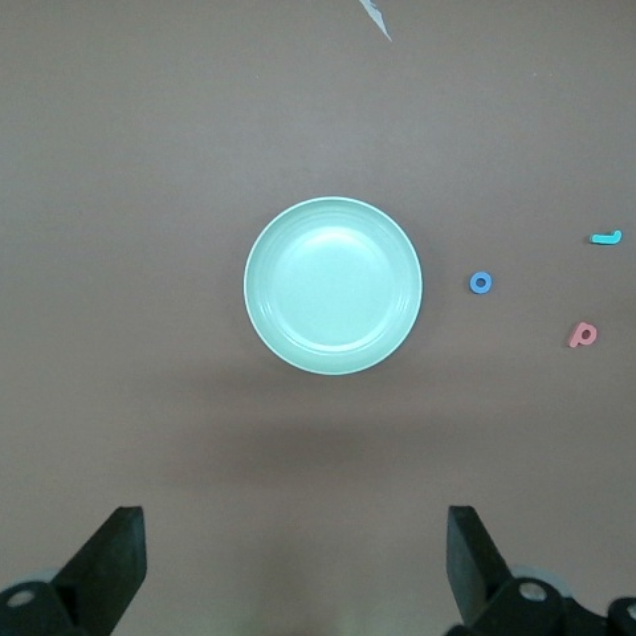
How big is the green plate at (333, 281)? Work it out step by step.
Physical size ≈ 19.6 cm
Edges: (244, 286), (422, 286)
Size in pixels = 422 − 244 = 178 px
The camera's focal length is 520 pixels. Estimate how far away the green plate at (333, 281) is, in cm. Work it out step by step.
Distance from the camera = focal length × physical size ÷ size in pixels = 520 × 19.6 ÷ 178 = 57.3 cm
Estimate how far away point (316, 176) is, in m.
0.57
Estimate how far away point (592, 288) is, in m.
0.59
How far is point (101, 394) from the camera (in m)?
0.61
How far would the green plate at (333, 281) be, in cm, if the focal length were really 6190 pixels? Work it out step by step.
Distance from the camera = focal length × physical size ÷ size in pixels = 6190 × 19.6 ÷ 178 = 681.6 cm
